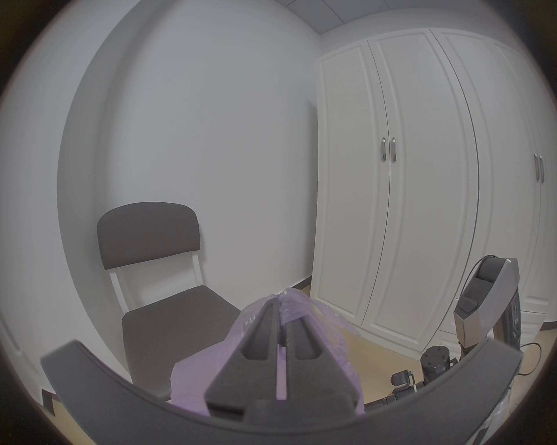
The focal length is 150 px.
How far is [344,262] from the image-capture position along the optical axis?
0.78 meters

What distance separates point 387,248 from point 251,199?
73.2 centimetres

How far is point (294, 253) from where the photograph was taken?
44.36 inches

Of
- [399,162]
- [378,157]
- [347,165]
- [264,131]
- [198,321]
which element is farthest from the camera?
[264,131]

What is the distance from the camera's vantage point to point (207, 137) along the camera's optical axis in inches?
23.31

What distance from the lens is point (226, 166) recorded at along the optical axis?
683mm

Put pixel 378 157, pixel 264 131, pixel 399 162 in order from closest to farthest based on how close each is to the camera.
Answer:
pixel 399 162 → pixel 378 157 → pixel 264 131

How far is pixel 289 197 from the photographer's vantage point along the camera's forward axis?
1.01m

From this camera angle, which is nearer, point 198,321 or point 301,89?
point 198,321

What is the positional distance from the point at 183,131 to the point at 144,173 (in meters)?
0.24

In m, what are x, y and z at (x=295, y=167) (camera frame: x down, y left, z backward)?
(-0.386, -0.116, -1.002)

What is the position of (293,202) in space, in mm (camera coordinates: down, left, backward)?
(-146, -106, -1042)

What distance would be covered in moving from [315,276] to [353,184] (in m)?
0.61

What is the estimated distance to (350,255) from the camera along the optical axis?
74.8cm

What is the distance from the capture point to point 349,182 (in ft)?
2.33

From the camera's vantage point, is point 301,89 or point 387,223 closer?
point 387,223

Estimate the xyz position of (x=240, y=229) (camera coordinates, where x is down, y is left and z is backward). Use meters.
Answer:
(0.035, 0.203, -0.792)

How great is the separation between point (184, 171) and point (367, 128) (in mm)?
871

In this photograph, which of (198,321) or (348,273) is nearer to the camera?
(198,321)

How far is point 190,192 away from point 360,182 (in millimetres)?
790

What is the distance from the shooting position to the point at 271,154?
2.790 ft

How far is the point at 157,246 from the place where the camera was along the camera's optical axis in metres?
0.45

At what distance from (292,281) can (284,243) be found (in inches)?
14.39
